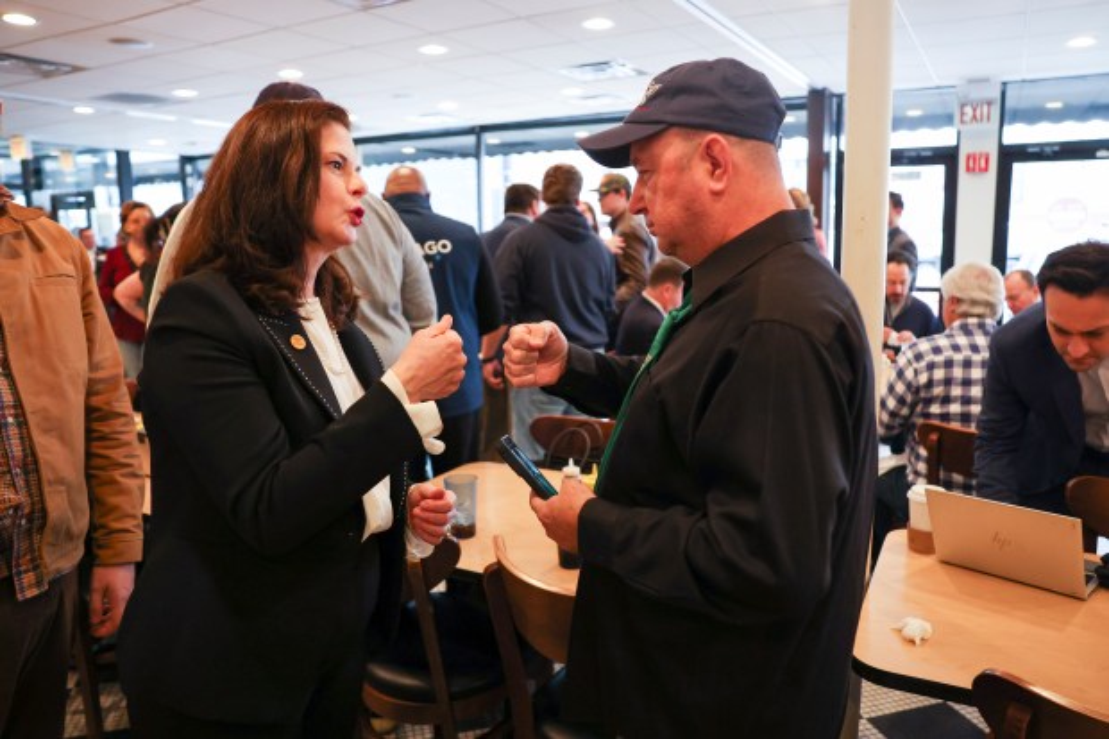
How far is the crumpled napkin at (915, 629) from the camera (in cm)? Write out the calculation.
Edge pixels: (903, 618), (924, 643)
Real span ≈ 6.4 cm
Span in the image = √((924 − 903)² + (643 − 618)²) = 33 px
Focal length ≈ 830 px
Distance = focal length × real span ÷ span in the image = 830 × 6.4 ÷ 33 = 161.0 cm
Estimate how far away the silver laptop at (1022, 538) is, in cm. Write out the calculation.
Edge pixels: (930, 522), (1084, 560)
Real span ≈ 34.8 cm
Span in the image = √((1084 − 930)² + (560 − 522)²) = 159 px
Distance = focal length × real span ÷ span in the image = 830 × 34.8 ÷ 159 = 181.7 cm
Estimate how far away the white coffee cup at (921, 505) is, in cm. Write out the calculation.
Edge pixels: (922, 484), (918, 530)
Real span ≈ 11.4 cm
Span in the image = √((922 − 918)² + (530 − 484)²) = 46 px
Distance = focal length × real span ÷ span in the image = 830 × 11.4 ÷ 46 = 205.7 cm
